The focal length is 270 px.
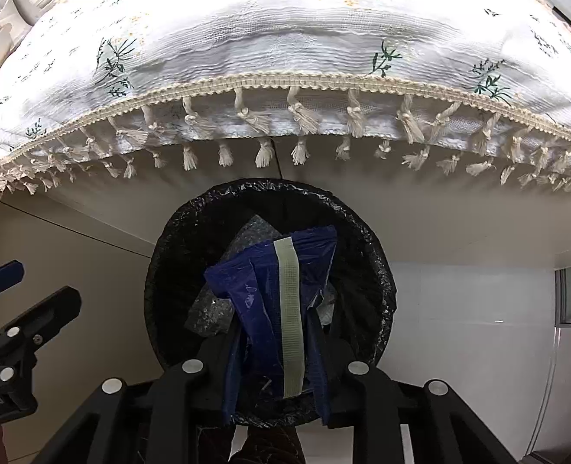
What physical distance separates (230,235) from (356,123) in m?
0.257

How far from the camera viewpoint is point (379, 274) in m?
0.266

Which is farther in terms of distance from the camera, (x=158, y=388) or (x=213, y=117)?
(x=213, y=117)

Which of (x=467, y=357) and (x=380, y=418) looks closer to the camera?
(x=380, y=418)

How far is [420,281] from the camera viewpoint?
0.843 meters

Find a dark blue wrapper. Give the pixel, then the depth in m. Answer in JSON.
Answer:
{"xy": [265, 297], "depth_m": 0.106}

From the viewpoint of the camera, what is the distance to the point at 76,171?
8.71 inches

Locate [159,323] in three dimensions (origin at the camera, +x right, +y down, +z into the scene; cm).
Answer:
(-15.2, 10.8, 28.2)

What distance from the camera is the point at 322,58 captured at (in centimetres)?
10.9

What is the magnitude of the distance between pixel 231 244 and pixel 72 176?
234 mm

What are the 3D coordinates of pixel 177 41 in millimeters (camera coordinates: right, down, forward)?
(-51, -94, 98)

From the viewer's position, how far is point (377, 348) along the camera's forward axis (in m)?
0.250

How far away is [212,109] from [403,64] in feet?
0.359

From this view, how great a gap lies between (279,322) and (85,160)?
222mm

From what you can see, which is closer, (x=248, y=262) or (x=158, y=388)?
(x=158, y=388)

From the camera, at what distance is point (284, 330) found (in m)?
0.102

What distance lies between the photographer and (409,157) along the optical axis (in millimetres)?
186

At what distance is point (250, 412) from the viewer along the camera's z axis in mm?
244
